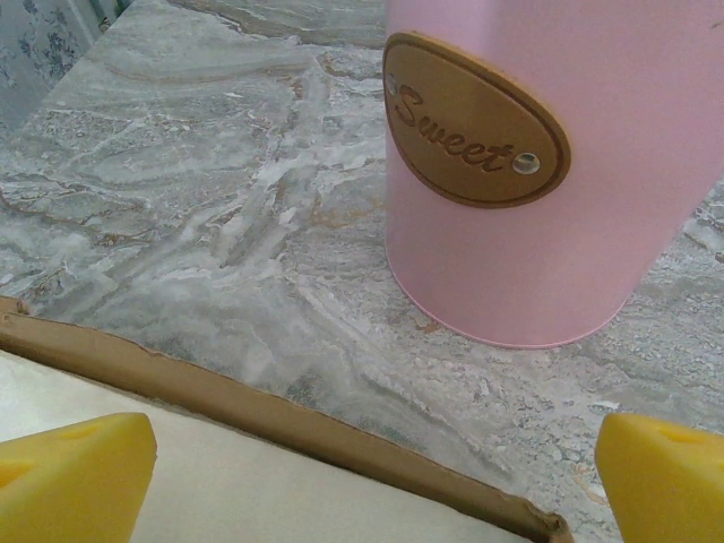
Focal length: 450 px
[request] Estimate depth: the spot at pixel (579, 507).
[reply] approx. 133 millimetres
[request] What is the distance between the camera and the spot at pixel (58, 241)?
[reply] approx. 205 millimetres
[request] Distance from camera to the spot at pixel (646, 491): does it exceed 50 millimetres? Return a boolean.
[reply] true
